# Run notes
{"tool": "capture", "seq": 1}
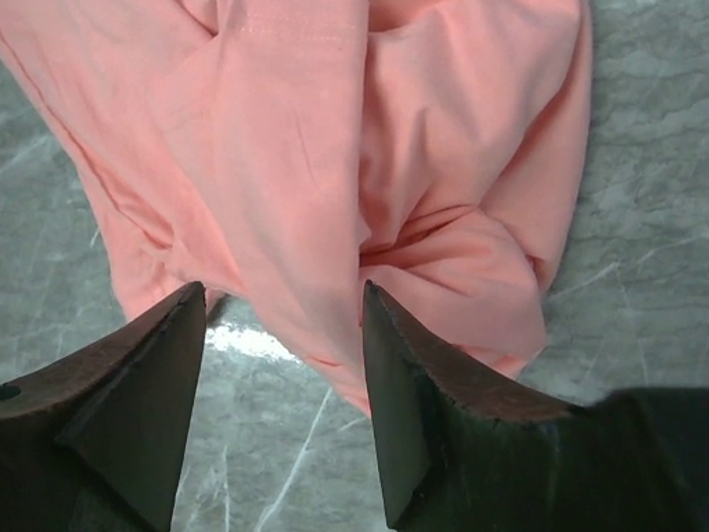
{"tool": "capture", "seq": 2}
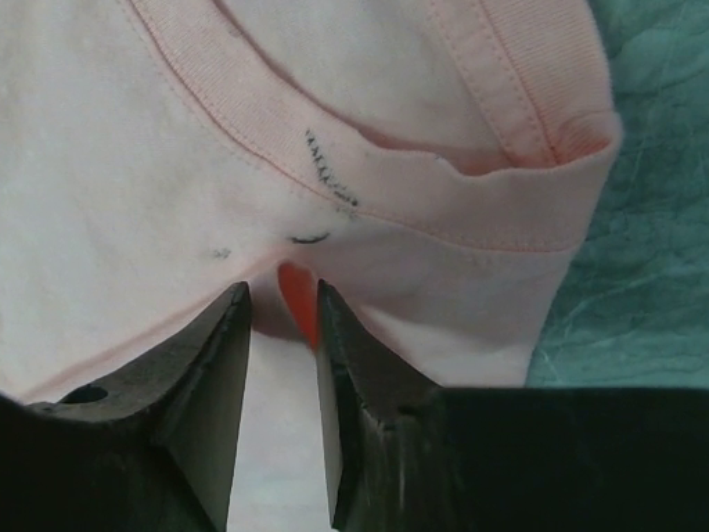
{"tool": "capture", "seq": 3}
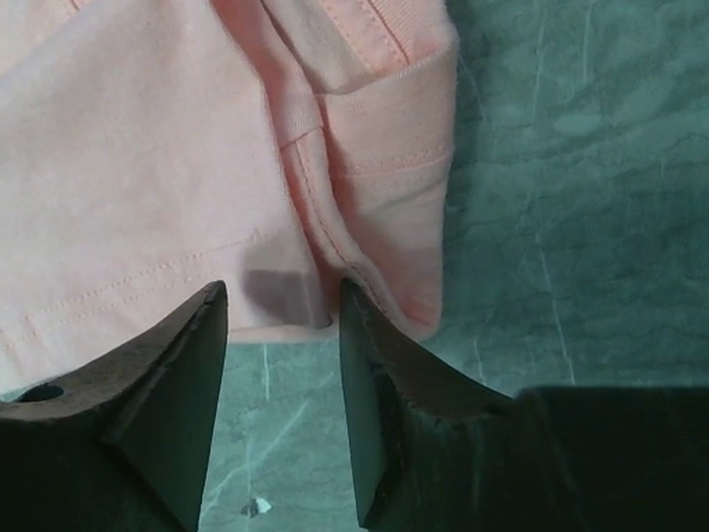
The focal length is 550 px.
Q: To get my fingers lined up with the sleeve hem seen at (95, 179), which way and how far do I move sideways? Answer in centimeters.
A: About 6.0 centimeters left.
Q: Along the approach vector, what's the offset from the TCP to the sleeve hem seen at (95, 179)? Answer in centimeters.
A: 4.2 centimeters forward.
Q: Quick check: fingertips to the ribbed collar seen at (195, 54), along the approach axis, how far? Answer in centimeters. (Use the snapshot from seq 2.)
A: 4.5 centimeters forward.
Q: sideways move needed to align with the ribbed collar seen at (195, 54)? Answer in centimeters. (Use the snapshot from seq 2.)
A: Roughly 2.3 centimeters left.
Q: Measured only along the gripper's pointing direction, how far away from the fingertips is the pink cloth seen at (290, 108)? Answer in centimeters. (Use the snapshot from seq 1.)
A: Roughly 8.8 centimeters.
